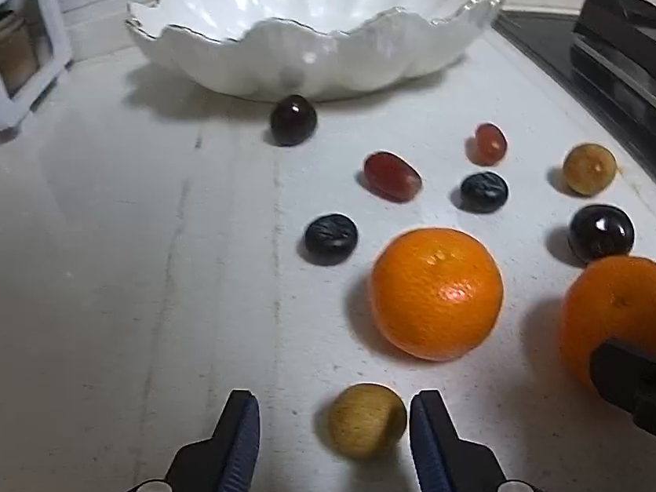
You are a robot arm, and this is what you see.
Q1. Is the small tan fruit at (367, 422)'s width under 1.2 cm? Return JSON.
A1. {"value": false}

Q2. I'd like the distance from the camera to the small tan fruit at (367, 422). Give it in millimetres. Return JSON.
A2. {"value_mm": 133}

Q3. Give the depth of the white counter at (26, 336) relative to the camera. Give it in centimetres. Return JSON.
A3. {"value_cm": 18.4}

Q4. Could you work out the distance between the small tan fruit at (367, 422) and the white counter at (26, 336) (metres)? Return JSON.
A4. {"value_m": 0.157}

